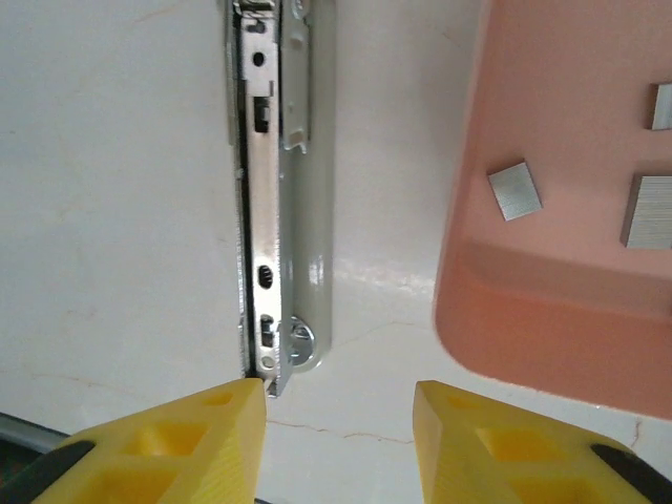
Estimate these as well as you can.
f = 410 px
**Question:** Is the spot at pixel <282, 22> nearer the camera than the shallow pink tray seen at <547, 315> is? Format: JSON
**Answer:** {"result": true}

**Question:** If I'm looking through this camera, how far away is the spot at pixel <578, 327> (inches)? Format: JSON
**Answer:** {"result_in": 5.6}

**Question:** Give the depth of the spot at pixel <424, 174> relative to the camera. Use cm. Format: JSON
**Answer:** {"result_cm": 14.5}

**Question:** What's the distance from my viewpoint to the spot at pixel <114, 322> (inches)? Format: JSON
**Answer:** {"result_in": 8.6}

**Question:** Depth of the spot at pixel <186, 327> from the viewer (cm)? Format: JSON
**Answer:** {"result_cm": 20.5}

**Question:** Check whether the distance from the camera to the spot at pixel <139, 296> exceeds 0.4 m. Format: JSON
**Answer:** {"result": false}

